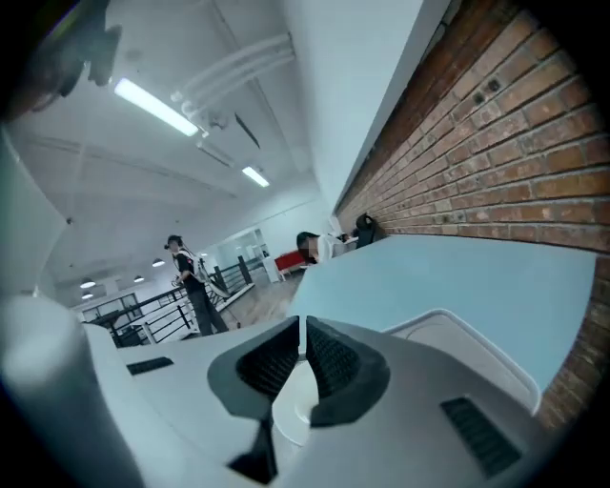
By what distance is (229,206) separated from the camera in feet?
16.16

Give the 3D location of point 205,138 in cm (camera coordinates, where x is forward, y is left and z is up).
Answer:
(152.1, 139.9, 155.1)

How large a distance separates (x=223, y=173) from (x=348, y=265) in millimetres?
3964

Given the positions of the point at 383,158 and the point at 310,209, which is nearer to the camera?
the point at 383,158

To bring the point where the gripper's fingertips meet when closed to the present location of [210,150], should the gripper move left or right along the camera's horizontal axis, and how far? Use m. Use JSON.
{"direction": "left", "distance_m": 1.481}

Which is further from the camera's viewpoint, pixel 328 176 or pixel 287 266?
pixel 287 266

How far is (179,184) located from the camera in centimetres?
275.8

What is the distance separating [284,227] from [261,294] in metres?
2.28

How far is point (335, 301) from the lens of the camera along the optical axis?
47.4 cm

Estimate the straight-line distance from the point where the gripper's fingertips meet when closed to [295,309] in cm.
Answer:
46.6

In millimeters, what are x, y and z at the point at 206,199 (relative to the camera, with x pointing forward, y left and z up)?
(4180, 3276, 1612)

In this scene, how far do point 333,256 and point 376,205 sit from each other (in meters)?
0.68

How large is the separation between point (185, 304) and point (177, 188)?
2.86 m

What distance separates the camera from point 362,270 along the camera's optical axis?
2.165ft

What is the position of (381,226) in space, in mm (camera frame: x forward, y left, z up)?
(1383, -810, 220)

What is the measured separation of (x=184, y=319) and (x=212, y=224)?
3.76 m

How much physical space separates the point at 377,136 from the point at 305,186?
4.10 metres

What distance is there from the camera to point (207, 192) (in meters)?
3.76

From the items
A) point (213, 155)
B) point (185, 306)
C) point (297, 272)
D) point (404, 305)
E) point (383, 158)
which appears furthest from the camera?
point (297, 272)

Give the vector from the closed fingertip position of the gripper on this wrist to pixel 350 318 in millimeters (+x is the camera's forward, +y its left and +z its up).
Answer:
(238, -128, -133)

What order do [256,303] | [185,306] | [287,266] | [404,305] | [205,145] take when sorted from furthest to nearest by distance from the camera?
[287,266]
[256,303]
[185,306]
[205,145]
[404,305]

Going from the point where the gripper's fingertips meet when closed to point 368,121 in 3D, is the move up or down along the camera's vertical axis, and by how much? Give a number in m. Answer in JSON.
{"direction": "up", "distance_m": 0.746}

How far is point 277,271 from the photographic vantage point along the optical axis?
4.76 meters

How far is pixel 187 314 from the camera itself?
7.706 feet

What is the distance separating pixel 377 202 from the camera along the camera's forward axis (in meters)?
1.26

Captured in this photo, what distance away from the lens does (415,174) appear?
0.64 m

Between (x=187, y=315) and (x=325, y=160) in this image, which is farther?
(x=187, y=315)
